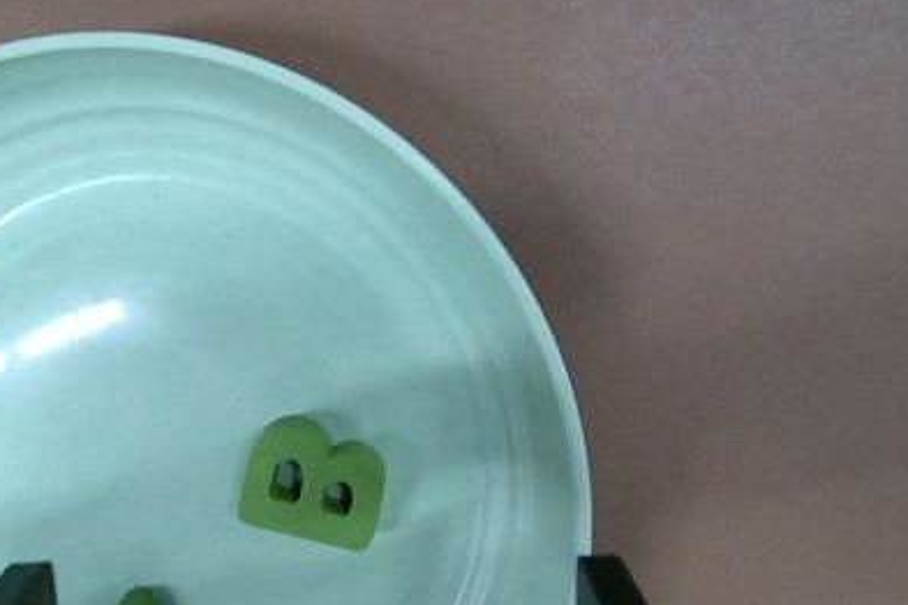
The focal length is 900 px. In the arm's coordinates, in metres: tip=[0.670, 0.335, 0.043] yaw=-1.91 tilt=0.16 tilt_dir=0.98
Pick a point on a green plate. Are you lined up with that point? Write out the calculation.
Green plate: at (21, 312)
Going straight down, the gripper lands at: (350, 507)
Error right in the picture ≈ -0.079 m
Error up in the picture ≈ 0.041 m
Picture right, in the arm's axes = (cos(yaw), sin(yaw)) = (cos(-1.91), sin(-1.91)) = (-0.333, -0.943)
Picture up, in the arm's axes = (-sin(yaw), cos(yaw)) = (0.943, -0.333)
Move = error right × picture right + error up × picture up = -0.079 × (-0.333, -0.943) + 0.041 × (0.943, -0.333) = (0.065, 0.061) m
New position = tip + move = (0.670, 0.335) + (0.065, 0.061) = (0.735, 0.396) m
Length of the move = √(0.065² + 0.061²) = 0.089 m
Lined up (within 0.02 m)? 0.089 ≥ 0.02, so no
